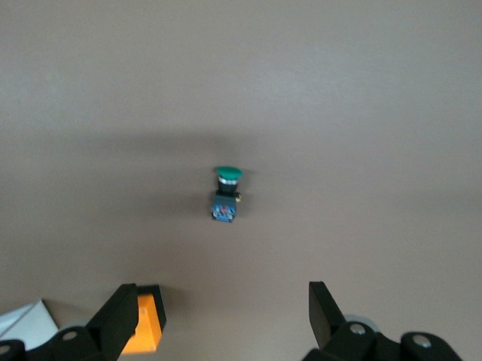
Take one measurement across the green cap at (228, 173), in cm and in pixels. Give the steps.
True span ≈ 3.5 cm
Edges: (218, 173), (242, 173)
Apparent span = 242 - 218 = 24 px
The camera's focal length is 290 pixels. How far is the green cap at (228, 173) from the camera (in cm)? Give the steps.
Distance = focal length * true span / apparent span = 290 * 3.5 / 24 = 42.3 cm
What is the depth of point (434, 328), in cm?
49.5
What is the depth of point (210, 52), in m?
0.403
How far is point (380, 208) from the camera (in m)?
0.448
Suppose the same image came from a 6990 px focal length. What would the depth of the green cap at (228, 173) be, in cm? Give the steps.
Distance = focal length * true span / apparent span = 6990 * 3.5 / 24 = 1019.4 cm
